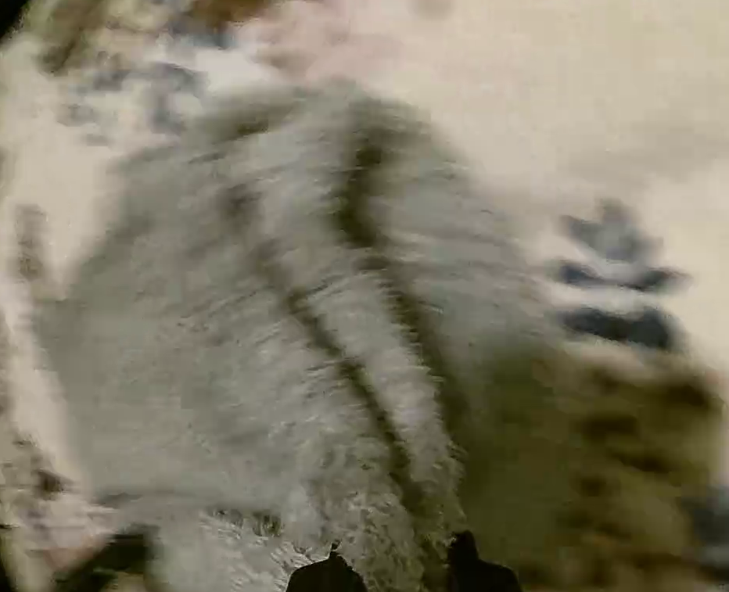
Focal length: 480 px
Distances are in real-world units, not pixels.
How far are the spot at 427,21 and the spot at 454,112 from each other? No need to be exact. Approximately 4 cm
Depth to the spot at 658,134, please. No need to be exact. Approximately 12 cm
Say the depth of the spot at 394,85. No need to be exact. Approximately 17 cm
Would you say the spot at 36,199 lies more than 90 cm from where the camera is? No
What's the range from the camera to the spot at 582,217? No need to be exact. Approximately 14 cm
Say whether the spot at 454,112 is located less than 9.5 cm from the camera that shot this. No
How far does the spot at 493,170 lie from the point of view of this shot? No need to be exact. Approximately 15 cm
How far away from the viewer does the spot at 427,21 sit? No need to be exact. Approximately 15 cm
